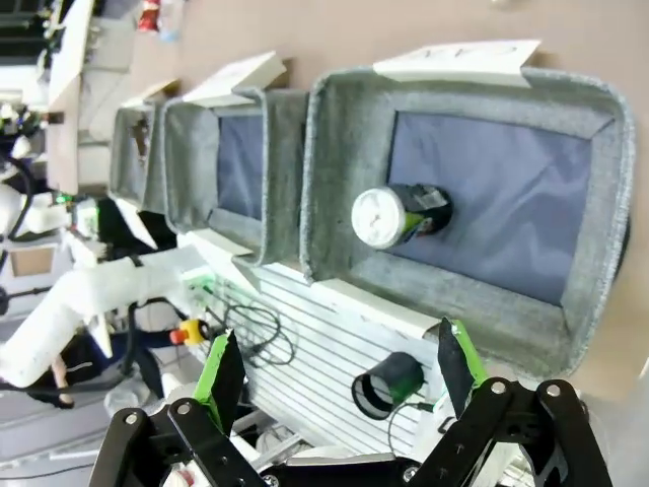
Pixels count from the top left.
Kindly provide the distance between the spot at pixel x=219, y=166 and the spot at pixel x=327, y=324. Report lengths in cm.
35

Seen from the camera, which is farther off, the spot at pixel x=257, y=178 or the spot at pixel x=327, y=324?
spot at pixel x=327, y=324

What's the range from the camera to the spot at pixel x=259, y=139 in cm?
54

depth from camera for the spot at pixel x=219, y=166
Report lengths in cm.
62

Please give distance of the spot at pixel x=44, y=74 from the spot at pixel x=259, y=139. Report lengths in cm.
533

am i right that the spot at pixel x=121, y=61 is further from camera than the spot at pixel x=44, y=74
No

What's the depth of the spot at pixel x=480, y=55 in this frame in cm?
25

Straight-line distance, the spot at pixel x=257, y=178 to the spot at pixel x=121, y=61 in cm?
284

